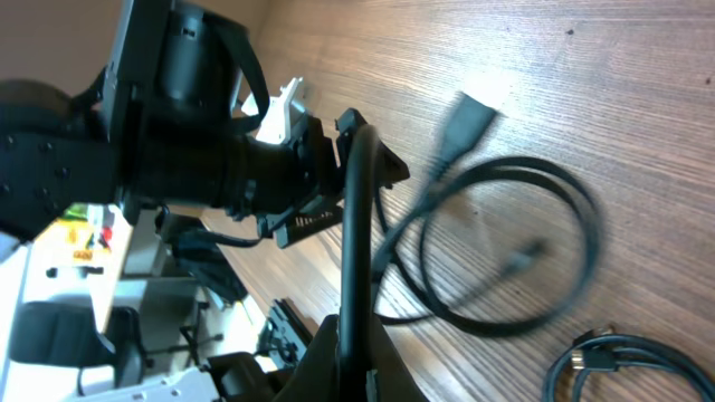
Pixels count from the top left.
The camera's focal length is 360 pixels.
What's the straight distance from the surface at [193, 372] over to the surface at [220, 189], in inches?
9.1 in
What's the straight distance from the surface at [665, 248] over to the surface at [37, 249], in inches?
96.9 in
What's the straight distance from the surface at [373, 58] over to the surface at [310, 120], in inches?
10.6 in
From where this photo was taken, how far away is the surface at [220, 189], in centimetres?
23.7 cm
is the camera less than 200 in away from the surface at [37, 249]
yep
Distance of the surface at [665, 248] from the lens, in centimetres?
25.1 cm
